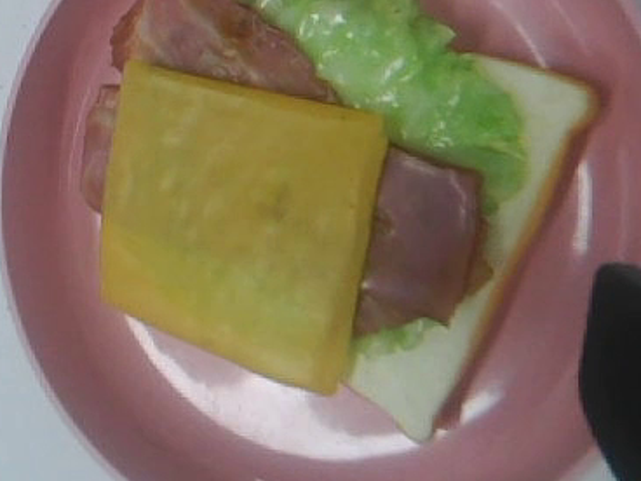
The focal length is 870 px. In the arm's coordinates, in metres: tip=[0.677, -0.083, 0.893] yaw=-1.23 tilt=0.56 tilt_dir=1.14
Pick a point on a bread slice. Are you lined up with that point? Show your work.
Bread slice: pixel (408, 372)
Spot straight below the gripper: (409, 242)
Offset right in the image ≈ -0.002 m
Offset up in the image ≈ -0.036 m
Image right, in the arm's axes = (cos(yaw), sin(yaw)) = (cos(-1.23), sin(-1.23)) = (0.334, -0.942)
Image up, in the arm's axes = (-sin(yaw), cos(yaw)) = (0.942, 0.334)
Move = offset right · image right + offset up · image up = -0.002 · (0.334, -0.942) + (-0.036) · (0.942, 0.334) = (-0.035, -0.010) m
New position = tip + move = (0.677, -0.083) + (-0.035, -0.010) = (0.642, -0.093) m
Length of the move = √((-0.035)² + (-0.010)²) = 0.036 m
Lined up (within 0.02 m)? 0.036 ≥ 0.02, so no
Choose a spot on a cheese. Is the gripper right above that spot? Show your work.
Cheese: pixel (237, 185)
Spot straight below the gripper: (409, 242)
Offset right in the image ≈ -0.051 m
Offset up in the image ≈ 0.015 m
Image right, in the arm's axes = (cos(yaw), sin(yaw)) = (cos(-1.23), sin(-1.23)) = (0.334, -0.942)
Image up, in the arm's axes = (-sin(yaw), cos(yaw)) = (0.942, 0.334)
Move = offset right · image right + offset up · image up = -0.051 · (0.334, -0.942) + 0.015 · (0.942, 0.334) = (-0.003, 0.053) m
New position = tip + move = (0.677, -0.083) + (-0.003, 0.053) = (0.674, -0.030) m
Length of the move = √((-0.003)² + 0.053²) = 0.053 m
Lined up (within 0.02 m)? 0.053 ≥ 0.02, so no
